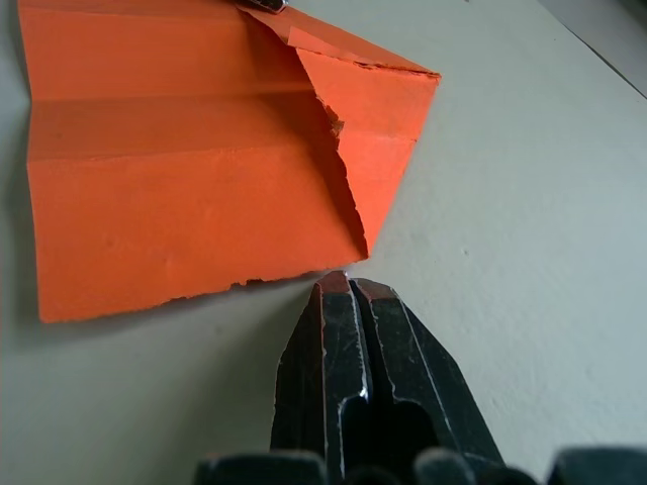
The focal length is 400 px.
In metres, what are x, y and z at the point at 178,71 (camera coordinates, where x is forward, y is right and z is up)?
(0.128, -0.048, 0.055)

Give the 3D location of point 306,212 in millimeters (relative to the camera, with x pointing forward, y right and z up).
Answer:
(105, -5, 7)

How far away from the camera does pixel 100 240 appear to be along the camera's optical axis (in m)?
0.09

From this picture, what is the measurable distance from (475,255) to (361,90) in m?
0.06

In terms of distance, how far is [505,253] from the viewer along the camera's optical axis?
0.12m

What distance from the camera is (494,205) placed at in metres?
0.13

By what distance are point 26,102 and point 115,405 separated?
9.2 cm

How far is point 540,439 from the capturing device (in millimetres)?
95

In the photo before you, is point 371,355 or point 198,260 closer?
point 371,355

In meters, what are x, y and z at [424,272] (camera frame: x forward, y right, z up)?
(0.113, 0.028, -0.009)

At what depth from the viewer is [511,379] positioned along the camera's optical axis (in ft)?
0.33

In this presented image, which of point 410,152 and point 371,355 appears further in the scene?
point 410,152

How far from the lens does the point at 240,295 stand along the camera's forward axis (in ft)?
0.32

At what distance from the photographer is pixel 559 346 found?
0.11 meters

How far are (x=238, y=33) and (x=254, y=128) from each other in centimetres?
4.9

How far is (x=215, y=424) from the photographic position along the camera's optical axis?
8.2 cm

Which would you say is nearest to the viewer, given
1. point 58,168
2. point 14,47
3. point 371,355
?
point 371,355

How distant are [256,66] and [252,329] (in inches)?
3.69

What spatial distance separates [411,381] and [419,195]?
0.251ft

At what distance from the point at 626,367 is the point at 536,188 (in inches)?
2.53

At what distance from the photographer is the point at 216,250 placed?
95mm

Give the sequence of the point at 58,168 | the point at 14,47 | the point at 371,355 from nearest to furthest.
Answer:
the point at 371,355 < the point at 58,168 < the point at 14,47

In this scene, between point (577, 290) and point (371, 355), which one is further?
point (577, 290)
